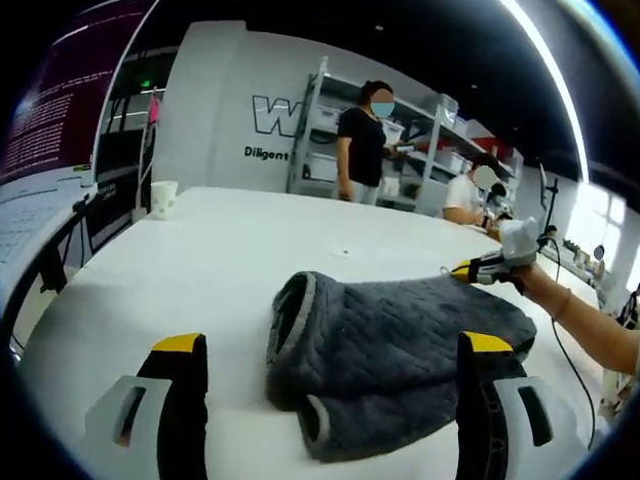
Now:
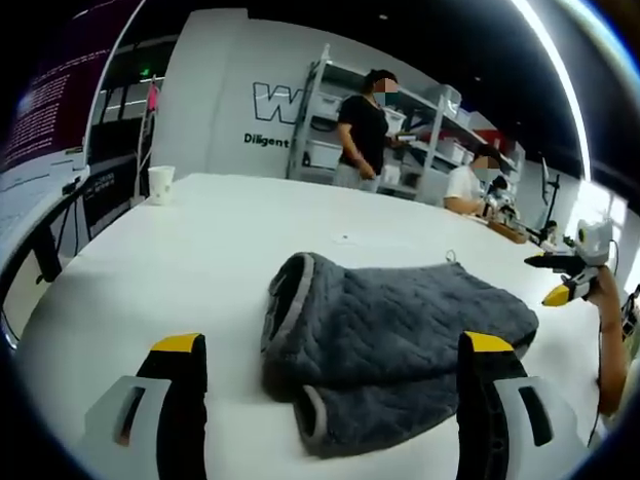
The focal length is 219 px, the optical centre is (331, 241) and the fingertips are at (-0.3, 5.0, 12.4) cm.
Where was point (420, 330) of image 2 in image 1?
[418, 341]
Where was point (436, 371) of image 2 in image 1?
[434, 380]
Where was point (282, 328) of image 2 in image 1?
[287, 342]
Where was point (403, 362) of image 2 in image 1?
[401, 372]
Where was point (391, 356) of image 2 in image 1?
[390, 366]
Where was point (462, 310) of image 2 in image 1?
[459, 321]
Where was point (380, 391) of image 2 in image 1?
[380, 399]
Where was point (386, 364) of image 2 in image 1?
[386, 374]
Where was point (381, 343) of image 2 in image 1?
[380, 355]
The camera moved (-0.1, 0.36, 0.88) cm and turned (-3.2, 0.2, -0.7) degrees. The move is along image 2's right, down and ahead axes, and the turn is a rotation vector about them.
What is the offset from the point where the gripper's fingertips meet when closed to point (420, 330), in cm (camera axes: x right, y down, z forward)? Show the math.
Same point in image 1: (418, 341)
Lens distortion: too large to triangulate
Depth: about 17.8 cm
Right of the camera: about 8.2 cm
Down from the camera: about 8.2 cm
From the fingertips = (right, down, depth) - fingertips = (8.2, 8.2, 17.8) - (-0.3, 5.0, 12.4) = (8.5, 3.2, 5.4) cm
Is that point where the fingertips would close? no
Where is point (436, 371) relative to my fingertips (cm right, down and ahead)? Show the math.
Same point in image 1: (434, 380)
Lens distortion: too large to triangulate
Depth: about 14.6 cm
Right of the camera: about 8.9 cm
Down from the camera: about 11.1 cm
From the fingertips = (right, down, depth) - fingertips = (8.9, 11.1, 14.6) - (-0.3, 5.0, 12.4) = (9.2, 6.1, 2.2) cm
Is that point where the fingertips would close? no
